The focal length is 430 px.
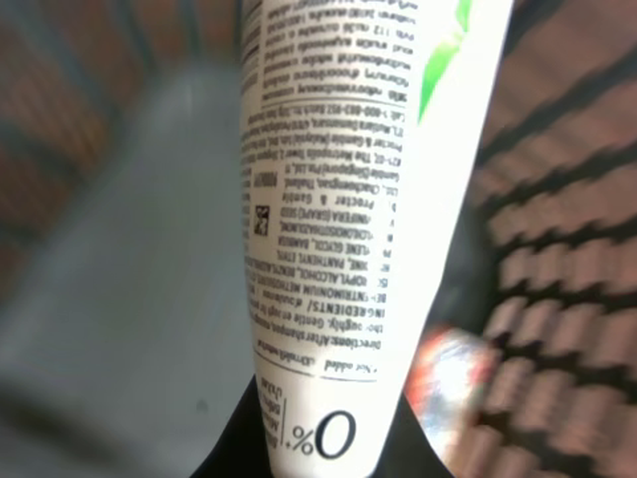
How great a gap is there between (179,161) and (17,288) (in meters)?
0.10

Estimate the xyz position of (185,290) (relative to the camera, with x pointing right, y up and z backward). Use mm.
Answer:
(-70, -27, -226)

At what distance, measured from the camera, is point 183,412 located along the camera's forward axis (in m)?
0.22

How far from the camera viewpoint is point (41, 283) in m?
0.21

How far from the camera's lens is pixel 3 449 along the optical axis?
0.21 meters

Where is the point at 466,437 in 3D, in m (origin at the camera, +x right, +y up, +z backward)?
(0.066, -0.089, -0.192)

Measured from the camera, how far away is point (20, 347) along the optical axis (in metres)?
0.21

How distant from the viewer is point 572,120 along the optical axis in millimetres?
170

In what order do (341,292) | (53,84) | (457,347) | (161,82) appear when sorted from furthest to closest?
(161,82) → (457,347) → (53,84) → (341,292)

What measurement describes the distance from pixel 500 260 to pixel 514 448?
103 millimetres

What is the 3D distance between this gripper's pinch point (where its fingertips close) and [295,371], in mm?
39

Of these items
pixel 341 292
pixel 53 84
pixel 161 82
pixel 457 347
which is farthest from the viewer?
pixel 161 82

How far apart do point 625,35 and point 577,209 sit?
8.5 cm

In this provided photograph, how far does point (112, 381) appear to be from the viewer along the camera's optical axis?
8.59 inches

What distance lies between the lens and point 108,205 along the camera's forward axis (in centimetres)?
22.2

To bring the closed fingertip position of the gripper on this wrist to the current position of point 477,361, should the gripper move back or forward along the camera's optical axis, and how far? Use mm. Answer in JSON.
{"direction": "forward", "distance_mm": 107}

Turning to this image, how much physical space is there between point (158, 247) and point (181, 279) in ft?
0.07

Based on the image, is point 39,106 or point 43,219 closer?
point 39,106

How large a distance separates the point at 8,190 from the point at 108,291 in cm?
6.7

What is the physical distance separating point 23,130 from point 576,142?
0.22m

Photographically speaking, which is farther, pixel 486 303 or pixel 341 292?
pixel 486 303

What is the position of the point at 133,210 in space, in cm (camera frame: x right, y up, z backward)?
(-9.7, 1.5, -22.4)

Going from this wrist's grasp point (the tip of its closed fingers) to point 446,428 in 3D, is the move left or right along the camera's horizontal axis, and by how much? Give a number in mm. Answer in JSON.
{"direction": "right", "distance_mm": 60}

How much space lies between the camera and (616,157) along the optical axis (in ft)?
0.55

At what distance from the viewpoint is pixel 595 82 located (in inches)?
5.89

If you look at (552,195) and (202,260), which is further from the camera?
(202,260)

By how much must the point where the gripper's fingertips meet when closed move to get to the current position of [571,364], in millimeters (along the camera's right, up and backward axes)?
(104, -17, -78)
